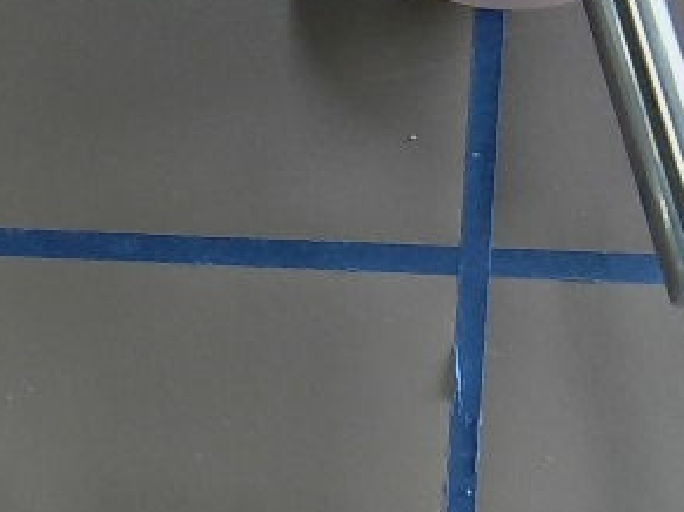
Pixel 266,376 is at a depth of 369 mm.
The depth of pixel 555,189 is 368 mm.
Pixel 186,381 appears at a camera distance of 372 mm.
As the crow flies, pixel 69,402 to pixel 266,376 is 70 mm.
